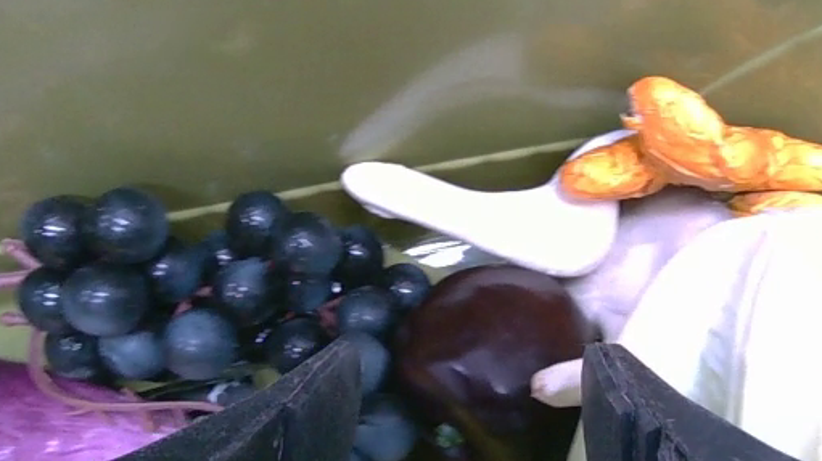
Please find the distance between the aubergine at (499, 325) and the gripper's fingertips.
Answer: The separation between the fingertips and the aubergine at (499, 325) measures 0.034 m.
